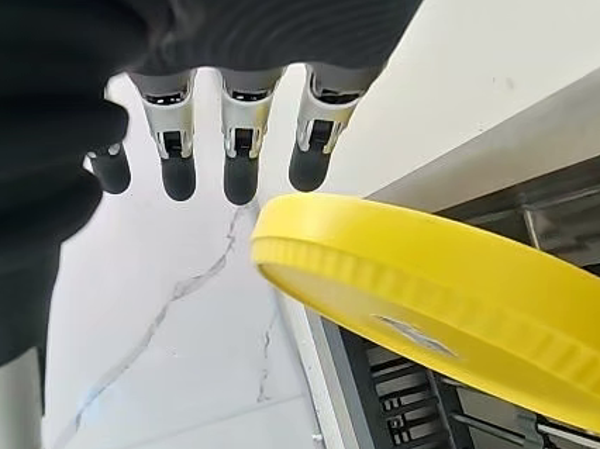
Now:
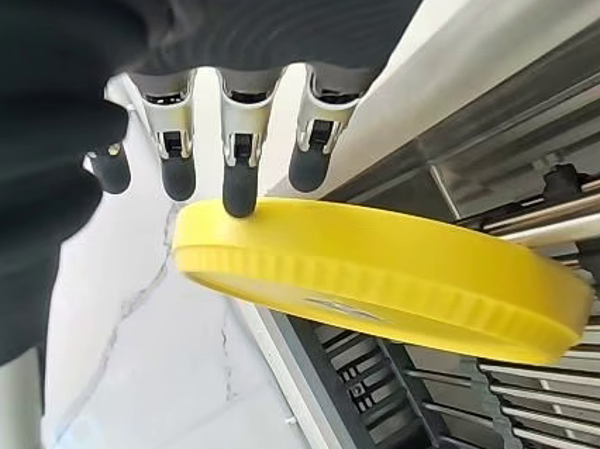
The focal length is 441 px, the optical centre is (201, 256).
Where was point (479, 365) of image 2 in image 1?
[537, 424]
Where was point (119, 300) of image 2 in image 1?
[172, 281]
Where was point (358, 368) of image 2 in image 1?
[402, 399]
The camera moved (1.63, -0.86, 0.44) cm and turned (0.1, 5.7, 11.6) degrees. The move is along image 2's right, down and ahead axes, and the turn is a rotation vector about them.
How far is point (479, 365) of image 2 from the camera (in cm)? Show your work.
In image 1: (537, 424)
Lens distortion: small
Without the rotation = (537, 424) rotated by (-0.1, -5.7, -11.6) degrees = (497, 351)
Disparity in x = 497 - 479 = 18 px
Pixels from centre = 497 - 201 = 296 px
Depth = (focal length × move right - pixels from centre × move ahead) / disparity = (441 × 1.63 - 296 × 0.44) / 18 = (718.83 - 130.24) / 18 = 588.59 / 18 = 32.7 cm
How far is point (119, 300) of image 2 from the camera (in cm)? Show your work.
In image 1: (172, 281)
Lens distortion: small
Without the rotation = (172, 281) rotated by (-0.1, -5.7, -11.6) degrees = (134, 292)
Disparity in x = 134 - 119 = 15 px
Pixels from centre = 134 - 201 = -67 px
Depth = (focal length × move right - pixels from centre × move ahead) / disparity = (441 × 1.63 - (-67) × 0.44) / 15 = (718.83 - (-29.48)) / 15 = 748.31 / 15 = 49.9 cm
